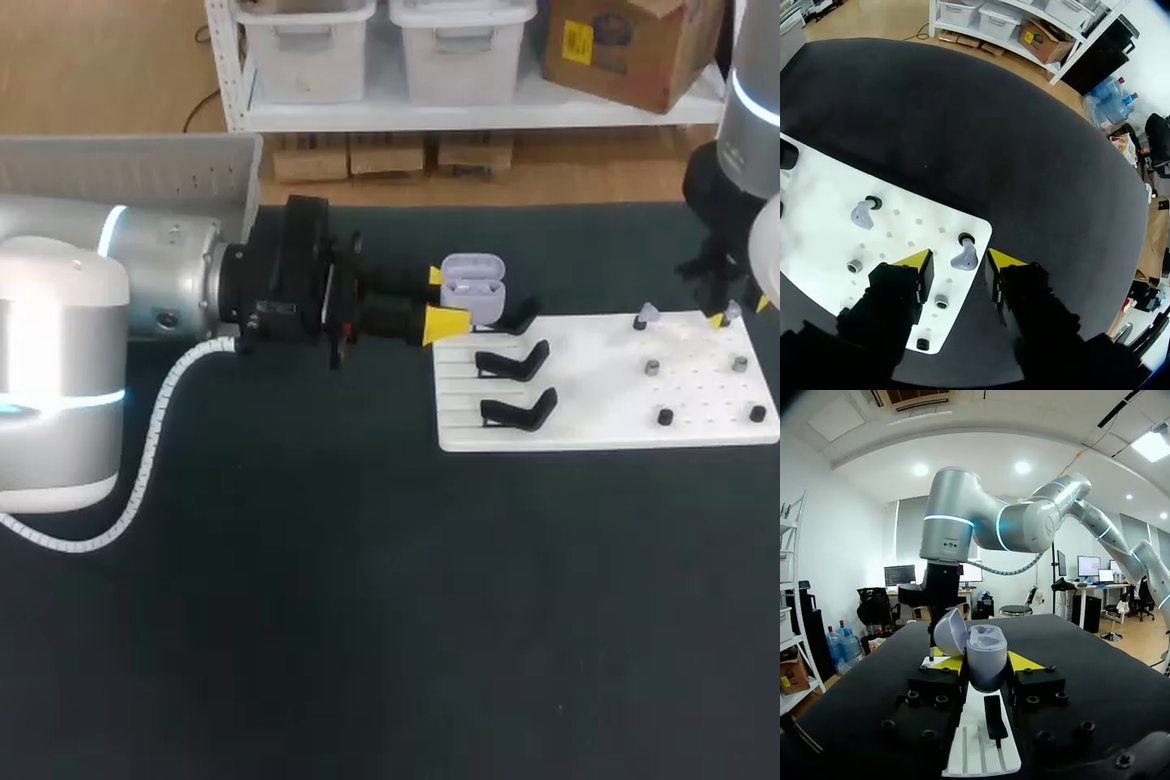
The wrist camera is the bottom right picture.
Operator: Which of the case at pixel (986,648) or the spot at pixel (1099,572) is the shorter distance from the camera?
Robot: case at pixel (986,648)
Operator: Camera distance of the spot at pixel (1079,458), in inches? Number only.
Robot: 55.6
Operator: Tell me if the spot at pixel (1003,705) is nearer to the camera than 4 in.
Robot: no
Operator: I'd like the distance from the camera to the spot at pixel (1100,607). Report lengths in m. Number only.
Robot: 1.961
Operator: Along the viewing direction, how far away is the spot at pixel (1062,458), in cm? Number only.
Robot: 153.7
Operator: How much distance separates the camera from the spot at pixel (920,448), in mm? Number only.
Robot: 1459
